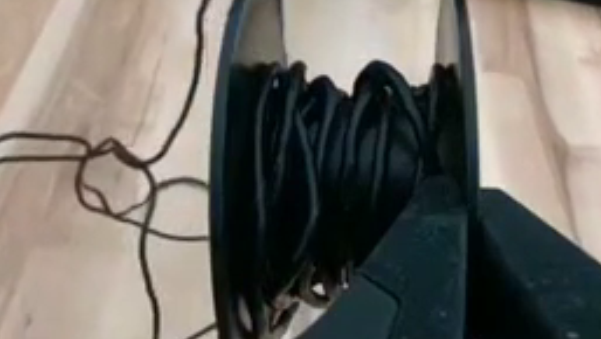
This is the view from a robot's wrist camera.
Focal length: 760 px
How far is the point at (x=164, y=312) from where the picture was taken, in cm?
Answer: ~39 centimeters
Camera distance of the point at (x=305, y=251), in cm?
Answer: ~12 centimeters
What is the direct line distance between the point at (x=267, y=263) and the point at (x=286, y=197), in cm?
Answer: ~1 centimeter
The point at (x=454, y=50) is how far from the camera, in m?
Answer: ~0.12 meters
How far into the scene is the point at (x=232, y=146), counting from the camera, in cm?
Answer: ~12 centimeters
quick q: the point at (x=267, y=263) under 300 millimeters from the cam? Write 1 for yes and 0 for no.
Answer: 1
